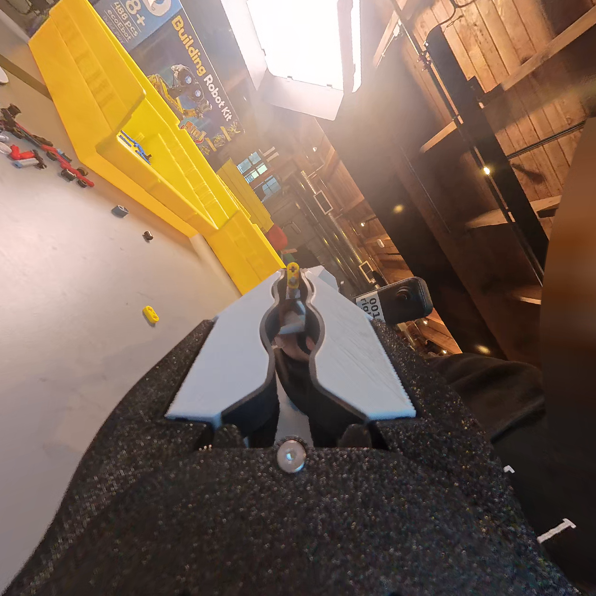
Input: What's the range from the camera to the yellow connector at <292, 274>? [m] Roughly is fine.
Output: approx. 0.14 metres
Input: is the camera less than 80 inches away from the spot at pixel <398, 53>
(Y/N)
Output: N
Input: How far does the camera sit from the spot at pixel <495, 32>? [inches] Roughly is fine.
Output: approx. 85 inches
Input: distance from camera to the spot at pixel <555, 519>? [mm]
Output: approx. 174 millimetres
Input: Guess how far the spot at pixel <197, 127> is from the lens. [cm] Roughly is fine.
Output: approx. 59 centimetres
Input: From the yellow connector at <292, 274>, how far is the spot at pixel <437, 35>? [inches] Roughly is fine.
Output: approx. 132 inches
